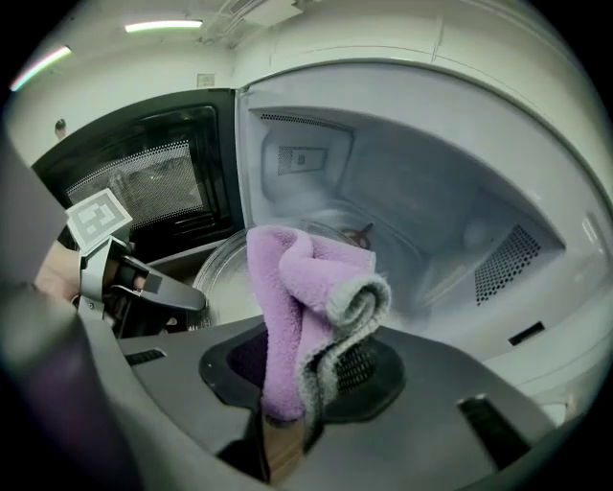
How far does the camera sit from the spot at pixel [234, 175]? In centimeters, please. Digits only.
19.0
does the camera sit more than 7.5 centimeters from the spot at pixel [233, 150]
yes
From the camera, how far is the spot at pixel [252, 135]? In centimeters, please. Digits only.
15.9
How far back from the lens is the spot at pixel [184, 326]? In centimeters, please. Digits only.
14.7
